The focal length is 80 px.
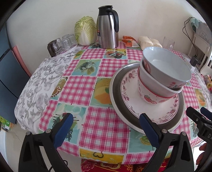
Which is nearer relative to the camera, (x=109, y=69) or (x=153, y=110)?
(x=153, y=110)

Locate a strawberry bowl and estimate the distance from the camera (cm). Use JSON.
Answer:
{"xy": [147, 95], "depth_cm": 15.6}

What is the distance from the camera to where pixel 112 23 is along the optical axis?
317 millimetres

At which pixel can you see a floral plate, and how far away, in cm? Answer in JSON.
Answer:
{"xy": [132, 98], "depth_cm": 20.3}

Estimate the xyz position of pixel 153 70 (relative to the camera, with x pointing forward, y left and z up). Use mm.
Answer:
(108, -74, 32)

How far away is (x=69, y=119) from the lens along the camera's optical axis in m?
0.093

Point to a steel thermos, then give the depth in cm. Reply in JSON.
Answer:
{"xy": [108, 26], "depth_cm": 33.1}

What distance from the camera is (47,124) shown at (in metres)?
0.202

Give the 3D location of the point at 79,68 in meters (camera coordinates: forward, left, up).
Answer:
(0.346, 0.117, 0.099)

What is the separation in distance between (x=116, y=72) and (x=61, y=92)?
0.700 ft

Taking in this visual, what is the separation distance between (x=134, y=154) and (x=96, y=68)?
1.084 feet

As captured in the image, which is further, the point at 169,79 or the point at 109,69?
the point at 109,69

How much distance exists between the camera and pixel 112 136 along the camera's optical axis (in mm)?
180

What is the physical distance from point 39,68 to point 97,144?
59.5 centimetres

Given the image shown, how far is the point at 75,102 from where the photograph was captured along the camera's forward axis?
0.250 m

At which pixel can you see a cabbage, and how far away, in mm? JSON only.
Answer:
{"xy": [85, 30], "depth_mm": 376}

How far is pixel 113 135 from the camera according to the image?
0.594 ft

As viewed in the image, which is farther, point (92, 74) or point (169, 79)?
point (92, 74)

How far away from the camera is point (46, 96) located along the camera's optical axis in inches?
10.84

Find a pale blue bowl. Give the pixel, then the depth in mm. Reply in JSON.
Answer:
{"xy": [168, 66], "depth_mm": 138}

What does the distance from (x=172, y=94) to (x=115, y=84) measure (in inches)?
5.33

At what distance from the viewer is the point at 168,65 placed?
0.459ft

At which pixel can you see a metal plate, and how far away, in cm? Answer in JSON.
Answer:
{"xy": [116, 92], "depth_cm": 19.0}
